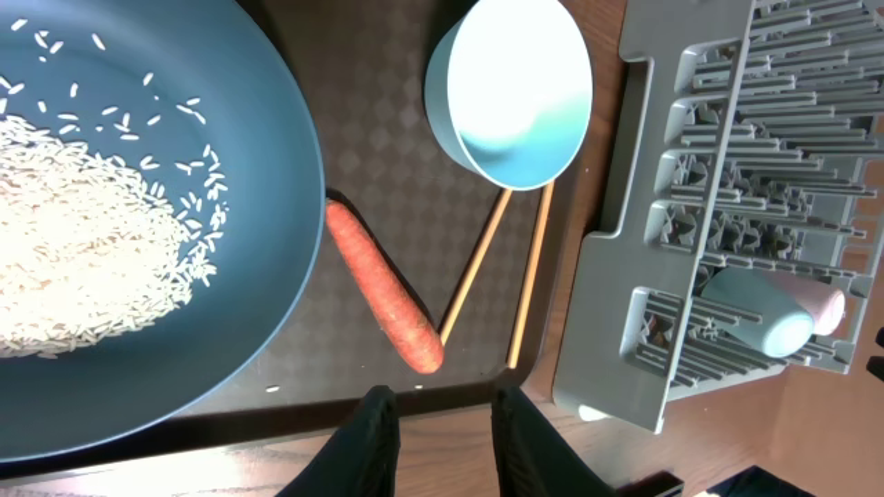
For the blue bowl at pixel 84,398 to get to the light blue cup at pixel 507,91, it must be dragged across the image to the right.
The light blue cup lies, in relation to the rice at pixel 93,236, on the right side of it in the image.
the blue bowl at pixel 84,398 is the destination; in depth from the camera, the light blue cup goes closer
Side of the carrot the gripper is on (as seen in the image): right
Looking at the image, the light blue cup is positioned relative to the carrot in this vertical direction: up.
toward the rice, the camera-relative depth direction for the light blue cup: closer
